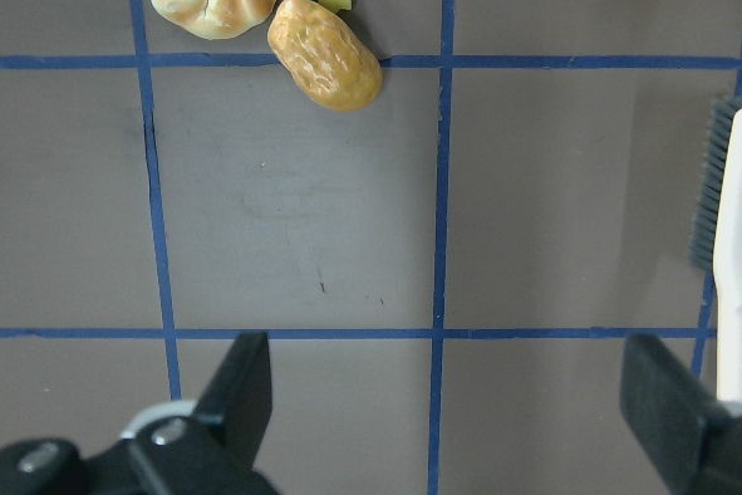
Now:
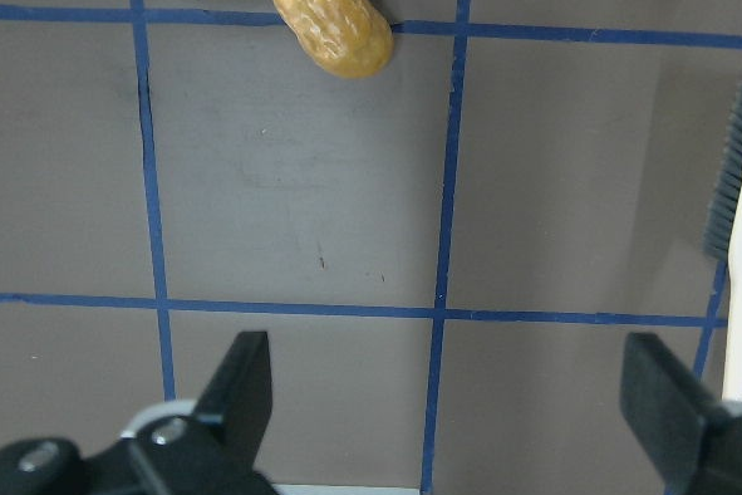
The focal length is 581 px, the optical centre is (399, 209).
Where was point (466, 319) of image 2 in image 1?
[465, 338]
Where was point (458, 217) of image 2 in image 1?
[452, 239]
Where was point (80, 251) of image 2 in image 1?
[91, 285]
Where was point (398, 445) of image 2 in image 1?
[403, 466]
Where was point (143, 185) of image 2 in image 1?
[150, 219]
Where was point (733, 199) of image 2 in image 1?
[714, 211]
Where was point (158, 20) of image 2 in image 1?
[162, 64]
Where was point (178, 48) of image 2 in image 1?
[181, 89]
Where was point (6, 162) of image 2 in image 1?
[20, 203]
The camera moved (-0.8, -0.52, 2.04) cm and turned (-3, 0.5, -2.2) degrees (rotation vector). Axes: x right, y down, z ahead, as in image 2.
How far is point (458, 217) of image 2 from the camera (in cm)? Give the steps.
In image 1: (452, 239)
Lens distortion: small
Corrected for the turn = (452, 239) rotated by (3, -0.5, 2.2) degrees = (446, 210)
Shift in x = 446 - 458 = -12 px
Pixels from centre = 446 - 399 = 47 px
Depth = (focal length * move right - pixels from centre * move ahead) / shift = (581 * (-0.8) - 47 * 2.04) / (-12) = (-464.8 - 95.88) / (-12) = -560.68 / (-12) = 46.7 cm
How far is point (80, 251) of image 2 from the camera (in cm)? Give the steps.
In image 1: (91, 285)
Lens distortion: small
Corrected for the turn = (91, 285) rotated by (3, -0.5, 2.2) degrees = (84, 243)
Shift in y = 243 - 251 = -8 px, too small to triangulate
Depth ≈ 47.4 cm
